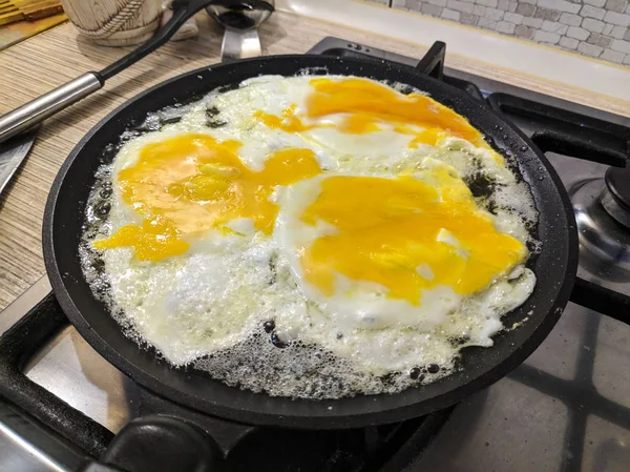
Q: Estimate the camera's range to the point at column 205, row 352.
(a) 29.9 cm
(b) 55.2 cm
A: a
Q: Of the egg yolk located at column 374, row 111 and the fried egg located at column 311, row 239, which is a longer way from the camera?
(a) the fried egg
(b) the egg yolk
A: b
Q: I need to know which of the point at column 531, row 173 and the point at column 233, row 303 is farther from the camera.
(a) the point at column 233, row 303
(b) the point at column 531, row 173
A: b
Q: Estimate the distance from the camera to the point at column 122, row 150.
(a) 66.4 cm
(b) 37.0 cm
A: b
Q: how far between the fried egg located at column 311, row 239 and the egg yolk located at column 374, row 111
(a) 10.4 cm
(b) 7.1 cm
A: a
